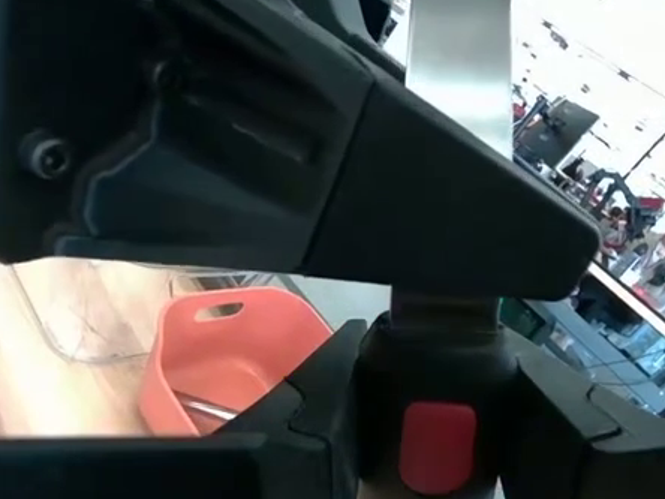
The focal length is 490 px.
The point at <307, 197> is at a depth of 7 cm.
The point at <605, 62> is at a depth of 331 cm.
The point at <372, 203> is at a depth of 7 cm.
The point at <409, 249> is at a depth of 7 cm.
